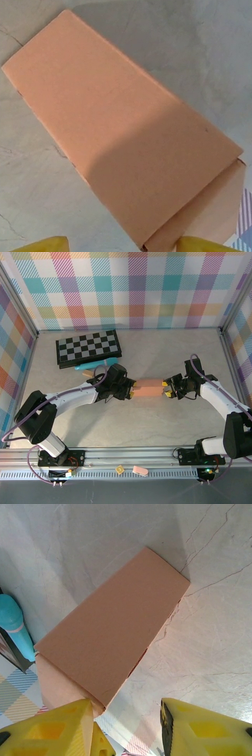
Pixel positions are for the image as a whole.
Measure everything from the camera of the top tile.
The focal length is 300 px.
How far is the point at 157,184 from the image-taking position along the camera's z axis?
90 millimetres

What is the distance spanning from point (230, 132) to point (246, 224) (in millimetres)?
331

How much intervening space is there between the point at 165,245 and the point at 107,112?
0.155 feet

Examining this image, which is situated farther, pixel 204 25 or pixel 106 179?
pixel 204 25

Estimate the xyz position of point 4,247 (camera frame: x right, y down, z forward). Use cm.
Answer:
(-9.4, 9.4, 22.8)

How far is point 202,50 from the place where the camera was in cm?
23.3

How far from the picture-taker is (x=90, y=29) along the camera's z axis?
0.125m

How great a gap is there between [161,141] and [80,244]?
0.841 feet

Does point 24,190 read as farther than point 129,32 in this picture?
Yes

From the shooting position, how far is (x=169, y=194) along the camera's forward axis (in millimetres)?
87

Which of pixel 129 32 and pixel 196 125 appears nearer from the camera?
pixel 196 125

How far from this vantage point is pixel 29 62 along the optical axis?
12.9cm

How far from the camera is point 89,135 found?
0.104m

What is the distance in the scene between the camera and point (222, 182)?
88 mm

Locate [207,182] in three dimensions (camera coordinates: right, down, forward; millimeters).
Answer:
(23, 16, 86)

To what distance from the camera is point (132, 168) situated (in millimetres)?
94

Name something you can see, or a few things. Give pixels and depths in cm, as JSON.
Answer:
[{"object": "box", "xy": [117, 137], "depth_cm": 10.1}]

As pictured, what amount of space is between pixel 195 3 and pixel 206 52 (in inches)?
2.05
